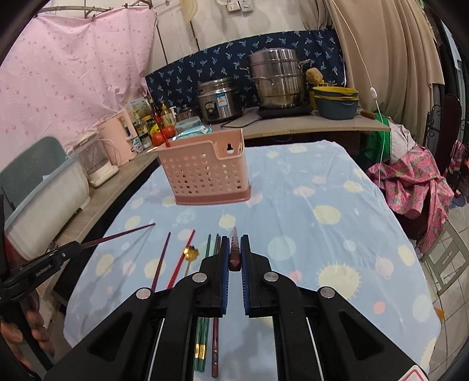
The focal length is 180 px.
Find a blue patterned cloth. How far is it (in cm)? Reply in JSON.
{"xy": [173, 83], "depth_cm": 112.7}
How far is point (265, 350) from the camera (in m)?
0.159
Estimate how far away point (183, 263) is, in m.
0.294
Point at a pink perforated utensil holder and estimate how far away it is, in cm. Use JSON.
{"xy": [205, 168], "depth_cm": 36.7}
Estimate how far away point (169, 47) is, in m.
1.006
